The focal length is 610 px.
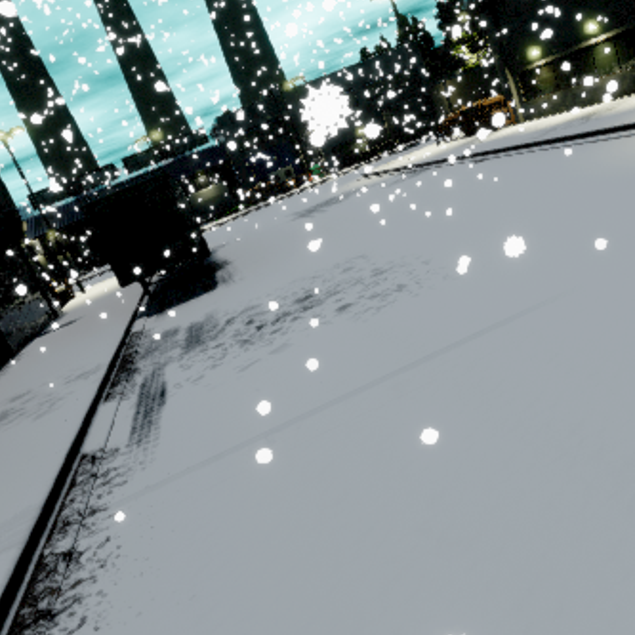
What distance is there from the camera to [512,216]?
1312 centimetres

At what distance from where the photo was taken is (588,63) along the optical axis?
27.4 metres

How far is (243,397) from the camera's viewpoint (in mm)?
8697

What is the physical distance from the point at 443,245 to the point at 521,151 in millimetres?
11523

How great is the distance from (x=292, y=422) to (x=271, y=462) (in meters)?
0.86

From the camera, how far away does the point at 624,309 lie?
6506mm

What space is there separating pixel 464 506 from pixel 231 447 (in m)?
3.48

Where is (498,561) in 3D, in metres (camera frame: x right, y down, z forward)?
(1.15, 1.54, 3.75)

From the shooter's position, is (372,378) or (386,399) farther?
(372,378)

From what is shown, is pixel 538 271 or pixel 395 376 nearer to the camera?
pixel 395 376

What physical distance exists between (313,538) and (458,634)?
1639 mm

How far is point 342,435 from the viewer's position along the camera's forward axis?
6.30 metres

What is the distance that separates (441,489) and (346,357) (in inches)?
158

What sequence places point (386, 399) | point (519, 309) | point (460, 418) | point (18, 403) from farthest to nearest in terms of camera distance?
point (18, 403)
point (519, 309)
point (386, 399)
point (460, 418)

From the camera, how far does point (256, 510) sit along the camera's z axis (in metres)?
5.57

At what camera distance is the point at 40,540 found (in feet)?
21.6

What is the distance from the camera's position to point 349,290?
12437 millimetres

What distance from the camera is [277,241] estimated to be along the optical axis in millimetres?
26460

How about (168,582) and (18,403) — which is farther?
(18,403)

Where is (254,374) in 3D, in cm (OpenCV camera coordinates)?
(-97, 91, 956)

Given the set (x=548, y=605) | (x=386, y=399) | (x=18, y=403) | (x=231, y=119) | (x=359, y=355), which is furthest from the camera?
(x=231, y=119)

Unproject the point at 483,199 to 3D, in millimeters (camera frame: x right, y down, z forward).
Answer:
(4529, -3184, 16542)

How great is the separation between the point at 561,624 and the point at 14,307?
25.1 meters
